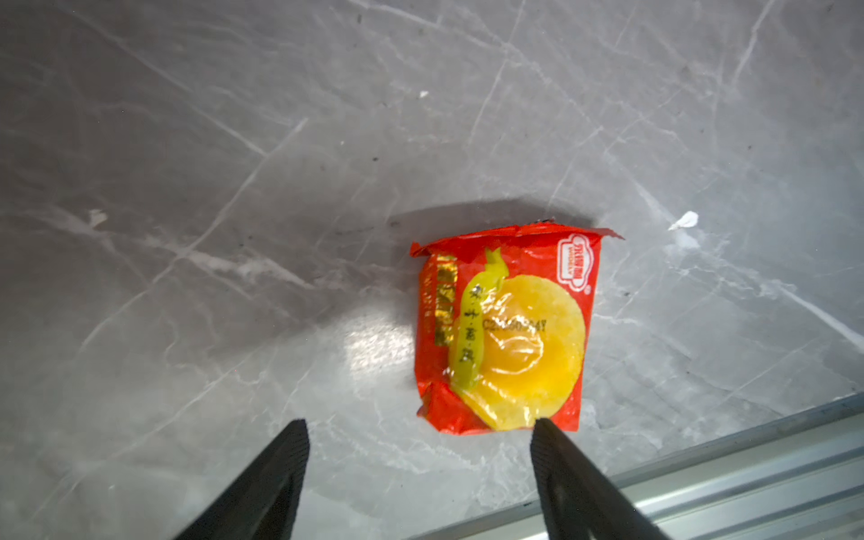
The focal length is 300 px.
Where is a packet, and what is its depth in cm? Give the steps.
Position in the image: (508, 282)
Endpoints: (515, 226), (522, 427)
Size in the image = sqrt((522 - 515)^2 + (427 - 226)^2) = 201 px
Actual size ≈ 7.7 cm
Depth = focal length * actual size / size in the image = 300 * 7.7 / 201 = 11.5 cm
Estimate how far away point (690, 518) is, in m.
0.182
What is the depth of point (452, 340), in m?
0.118
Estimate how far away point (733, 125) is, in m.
0.128
